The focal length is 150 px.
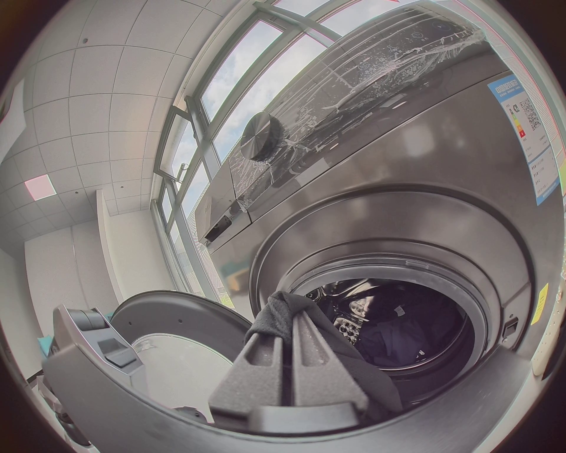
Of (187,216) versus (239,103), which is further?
(187,216)

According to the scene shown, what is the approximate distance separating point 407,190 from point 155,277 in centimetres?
399.5

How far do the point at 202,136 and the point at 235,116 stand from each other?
1.649 ft

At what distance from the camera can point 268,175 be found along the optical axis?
173 mm

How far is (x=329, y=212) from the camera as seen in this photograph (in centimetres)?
15.4

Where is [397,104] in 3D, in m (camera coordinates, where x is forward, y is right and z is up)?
(0.083, 0.091, 0.097)

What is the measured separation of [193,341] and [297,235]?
0.284 meters

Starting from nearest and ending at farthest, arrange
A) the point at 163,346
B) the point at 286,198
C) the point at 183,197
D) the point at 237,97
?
the point at 286,198, the point at 163,346, the point at 237,97, the point at 183,197

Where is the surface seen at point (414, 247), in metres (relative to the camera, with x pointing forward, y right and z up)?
(0.113, 0.120, -0.019)

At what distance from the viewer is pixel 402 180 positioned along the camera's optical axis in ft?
0.334

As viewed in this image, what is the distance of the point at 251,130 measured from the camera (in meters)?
0.166

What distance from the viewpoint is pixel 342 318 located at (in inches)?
19.34

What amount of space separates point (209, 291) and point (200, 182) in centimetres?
166.2

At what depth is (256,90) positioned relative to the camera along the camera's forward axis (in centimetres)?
106.8

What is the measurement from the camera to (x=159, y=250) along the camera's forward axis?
2877 millimetres

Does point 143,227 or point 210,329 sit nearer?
point 210,329

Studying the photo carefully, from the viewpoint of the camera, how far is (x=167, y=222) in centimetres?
300.6

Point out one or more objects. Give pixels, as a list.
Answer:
- dark cloth [274, 309]
